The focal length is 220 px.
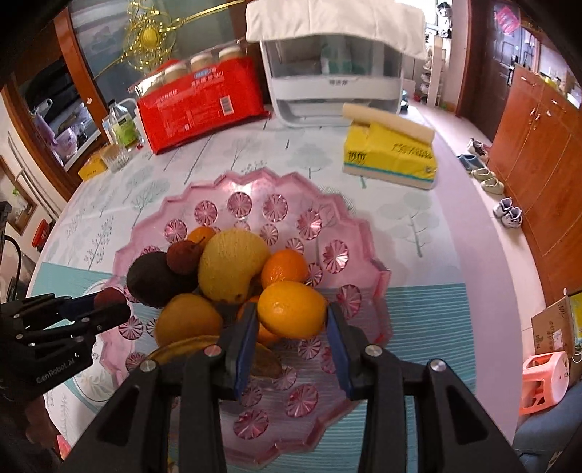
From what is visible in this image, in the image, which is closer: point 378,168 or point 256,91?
point 378,168

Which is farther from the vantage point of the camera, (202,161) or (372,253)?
(202,161)

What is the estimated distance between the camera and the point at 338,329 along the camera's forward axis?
93 millimetres

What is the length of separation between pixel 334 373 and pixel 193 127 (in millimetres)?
515

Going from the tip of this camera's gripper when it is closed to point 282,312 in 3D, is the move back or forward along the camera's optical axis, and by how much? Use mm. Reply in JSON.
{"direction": "back", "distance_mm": 24}

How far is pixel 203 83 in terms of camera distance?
0.350 m

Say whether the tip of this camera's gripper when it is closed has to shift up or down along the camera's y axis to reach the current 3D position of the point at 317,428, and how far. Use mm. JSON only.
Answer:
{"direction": "down", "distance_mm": 73}

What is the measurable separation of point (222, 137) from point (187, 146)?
9.5cm

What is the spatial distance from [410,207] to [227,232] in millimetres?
229

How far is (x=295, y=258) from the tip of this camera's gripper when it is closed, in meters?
0.063

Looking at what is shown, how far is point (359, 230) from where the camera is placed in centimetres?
17.5

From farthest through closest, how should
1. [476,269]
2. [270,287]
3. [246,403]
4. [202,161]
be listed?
[202,161], [476,269], [246,403], [270,287]

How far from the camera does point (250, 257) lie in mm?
181

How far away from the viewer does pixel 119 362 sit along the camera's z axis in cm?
19.5

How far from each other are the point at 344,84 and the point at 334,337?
0.381 m

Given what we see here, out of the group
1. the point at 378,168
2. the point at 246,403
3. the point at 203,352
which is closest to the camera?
the point at 203,352

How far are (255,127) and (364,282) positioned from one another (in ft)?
1.366

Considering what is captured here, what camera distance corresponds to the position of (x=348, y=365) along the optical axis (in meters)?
0.071

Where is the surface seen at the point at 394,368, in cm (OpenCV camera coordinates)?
(3.6, 4.2, 6.4)

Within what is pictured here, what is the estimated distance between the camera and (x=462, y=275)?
7.95 inches

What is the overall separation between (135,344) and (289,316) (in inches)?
8.25

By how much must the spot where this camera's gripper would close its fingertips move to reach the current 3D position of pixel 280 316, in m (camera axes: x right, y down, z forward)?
(-0.007, -0.004, -0.024)

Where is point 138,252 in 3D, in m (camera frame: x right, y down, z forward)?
(-0.176, 0.003, 0.211)

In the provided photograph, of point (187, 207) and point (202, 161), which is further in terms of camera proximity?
point (202, 161)

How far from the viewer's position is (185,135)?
0.415 metres

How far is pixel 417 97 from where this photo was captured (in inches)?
80.32

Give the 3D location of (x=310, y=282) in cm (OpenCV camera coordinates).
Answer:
(1.8, 3.0, 20.7)
